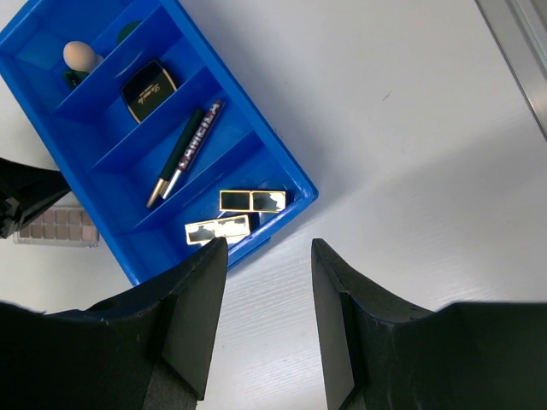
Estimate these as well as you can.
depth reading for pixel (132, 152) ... 0.38 metres
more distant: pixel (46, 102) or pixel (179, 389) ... pixel (46, 102)
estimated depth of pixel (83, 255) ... 0.44 metres
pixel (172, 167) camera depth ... 0.39 metres
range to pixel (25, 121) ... 0.45 metres
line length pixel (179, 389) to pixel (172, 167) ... 0.33 metres
